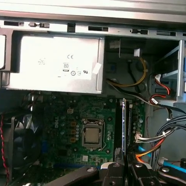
At full length, the PSU located at <53, 64> measures close to 11.5 cm.
The PSU located at <53, 64> is approximately 7.5 cm in width.
Of the pair the mobo located at <69, 120> and the PSU located at <53, 64>, the one farther out is the mobo.
